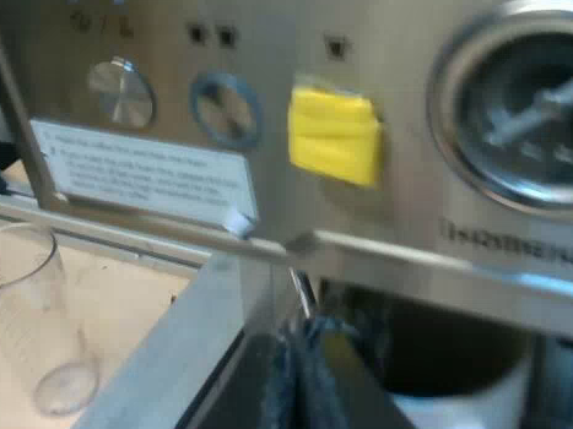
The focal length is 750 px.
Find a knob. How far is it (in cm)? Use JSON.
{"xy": [126, 102], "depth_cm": 19.6}
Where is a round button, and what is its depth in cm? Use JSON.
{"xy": [225, 108], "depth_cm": 18.7}
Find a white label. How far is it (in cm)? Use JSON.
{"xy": [171, 179], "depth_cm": 20.8}
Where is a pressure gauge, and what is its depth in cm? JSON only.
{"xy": [547, 97], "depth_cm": 15.5}
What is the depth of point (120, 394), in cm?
40.6
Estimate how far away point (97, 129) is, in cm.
20.8
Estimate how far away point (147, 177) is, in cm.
21.1
